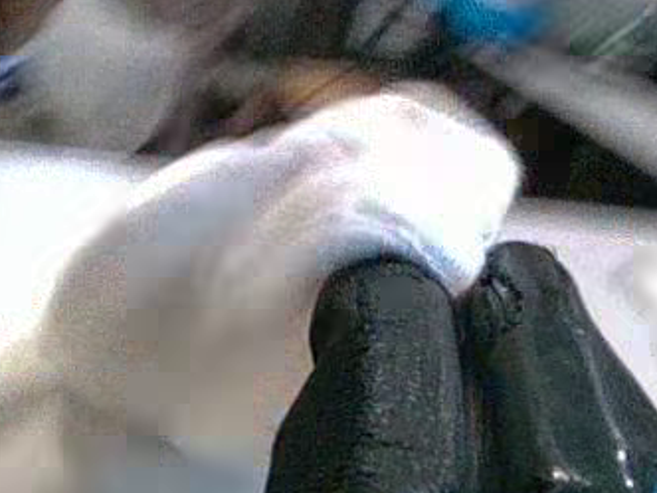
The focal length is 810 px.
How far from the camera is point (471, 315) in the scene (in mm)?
81

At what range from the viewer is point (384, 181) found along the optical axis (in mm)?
94

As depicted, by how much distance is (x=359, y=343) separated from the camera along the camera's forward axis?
0.07 meters

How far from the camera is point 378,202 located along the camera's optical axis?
0.291 ft

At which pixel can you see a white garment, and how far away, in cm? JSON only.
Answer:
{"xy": [283, 234], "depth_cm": 9.5}

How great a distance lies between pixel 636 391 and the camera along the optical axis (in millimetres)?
69

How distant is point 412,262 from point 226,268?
1.33 inches

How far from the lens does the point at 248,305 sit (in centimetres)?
10.4

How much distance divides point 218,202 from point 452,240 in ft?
0.13

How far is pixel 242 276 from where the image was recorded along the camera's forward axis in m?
0.10

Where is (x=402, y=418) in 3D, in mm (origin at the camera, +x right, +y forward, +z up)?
(6, 63, -13)

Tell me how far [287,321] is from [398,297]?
2.4cm

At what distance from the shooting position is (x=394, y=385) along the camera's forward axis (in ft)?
0.22

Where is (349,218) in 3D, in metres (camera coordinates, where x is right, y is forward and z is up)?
(0.002, 0.087, 0.003)
